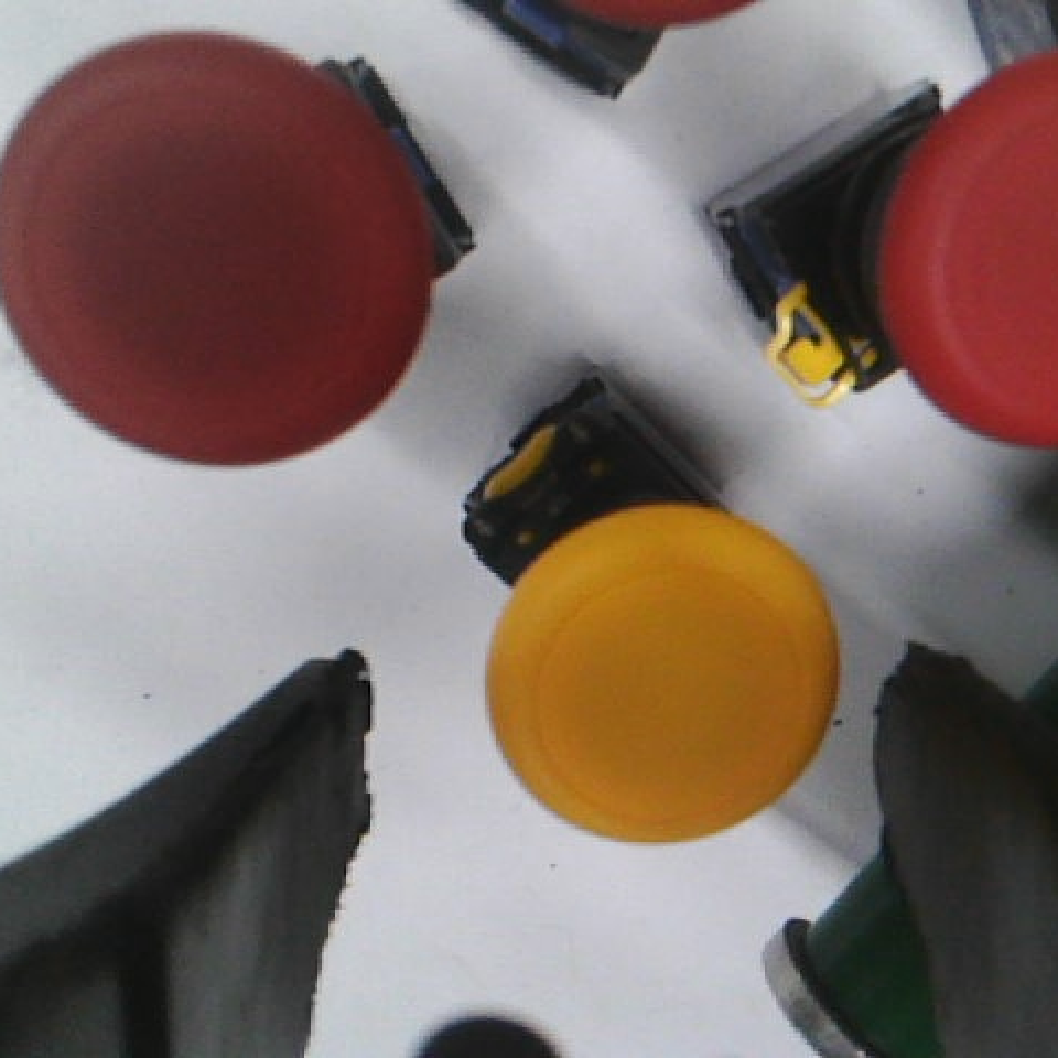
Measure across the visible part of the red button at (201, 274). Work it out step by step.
Real size ~ 3.8 cm
Edges: (144, 447), (276, 52)
Apparent size = sqrt((276 - 144)**2 + (447 - 52)**2) = 416 px
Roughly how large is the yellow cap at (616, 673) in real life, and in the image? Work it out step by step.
Real size ~ 3.8 cm
Edges: (488, 673), (836, 673)
Apparent size = 836 - 488 = 348 px
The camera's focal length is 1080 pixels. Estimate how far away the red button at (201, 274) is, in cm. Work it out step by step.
Distance = focal length * real size / apparent size = 1080 * 3.8 / 416 = 9.9 cm
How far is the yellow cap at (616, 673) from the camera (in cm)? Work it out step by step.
Distance = focal length * real size / apparent size = 1080 * 3.8 / 348 = 11.8 cm
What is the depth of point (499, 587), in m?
0.191
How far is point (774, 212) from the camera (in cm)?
14.3
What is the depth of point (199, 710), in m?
0.190
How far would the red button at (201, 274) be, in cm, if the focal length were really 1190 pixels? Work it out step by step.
Distance = focal length * real size / apparent size = 1190 * 3.8 / 416 = 10.9 cm
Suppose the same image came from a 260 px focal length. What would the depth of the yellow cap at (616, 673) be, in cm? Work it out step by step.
Distance = focal length * real size / apparent size = 260 * 3.8 / 348 = 2.8 cm
